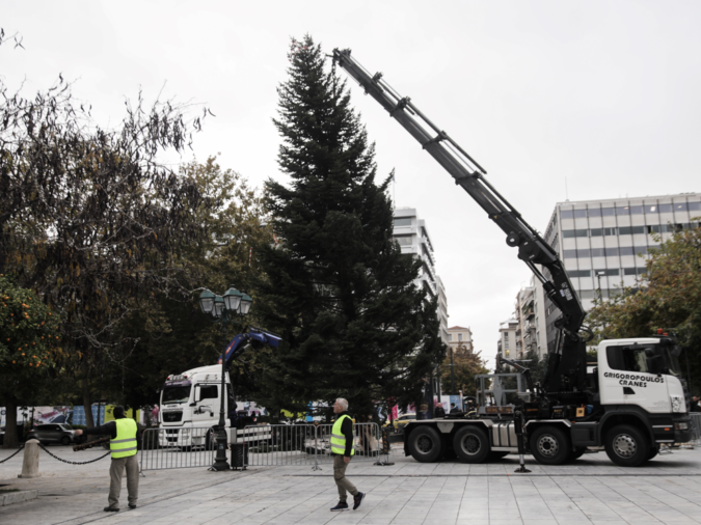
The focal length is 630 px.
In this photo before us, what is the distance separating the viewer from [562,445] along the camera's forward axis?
603 inches

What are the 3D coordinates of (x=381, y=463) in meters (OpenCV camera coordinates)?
(0.81, 5.23, 16.42)

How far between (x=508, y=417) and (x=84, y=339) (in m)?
10.6

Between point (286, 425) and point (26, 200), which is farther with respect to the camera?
point (286, 425)

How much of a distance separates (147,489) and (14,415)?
19.5 m

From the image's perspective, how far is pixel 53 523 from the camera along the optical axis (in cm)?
889

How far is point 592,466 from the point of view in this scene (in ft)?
49.4

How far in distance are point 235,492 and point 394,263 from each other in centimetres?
1074

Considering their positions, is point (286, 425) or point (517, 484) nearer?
point (517, 484)

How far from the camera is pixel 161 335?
2858 cm

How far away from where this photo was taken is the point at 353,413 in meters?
19.6

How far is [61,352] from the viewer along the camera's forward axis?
40.2 feet

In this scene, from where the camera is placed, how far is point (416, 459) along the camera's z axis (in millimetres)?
16949

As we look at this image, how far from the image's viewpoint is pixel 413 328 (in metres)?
19.9

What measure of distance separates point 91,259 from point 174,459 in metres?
8.60

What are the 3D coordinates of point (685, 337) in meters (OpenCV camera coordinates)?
(14.04, 3.15, 26.36)

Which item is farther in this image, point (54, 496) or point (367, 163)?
point (367, 163)

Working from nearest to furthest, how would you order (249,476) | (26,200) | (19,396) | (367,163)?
1. (26,200)
2. (249,476)
3. (367,163)
4. (19,396)

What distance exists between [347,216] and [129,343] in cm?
1585

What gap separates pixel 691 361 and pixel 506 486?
21.1 meters

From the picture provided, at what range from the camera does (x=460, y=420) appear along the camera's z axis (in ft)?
54.2

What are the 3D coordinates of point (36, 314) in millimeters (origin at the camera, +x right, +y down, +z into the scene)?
(-4859, 812, 9778)

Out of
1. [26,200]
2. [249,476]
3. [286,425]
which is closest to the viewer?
[26,200]
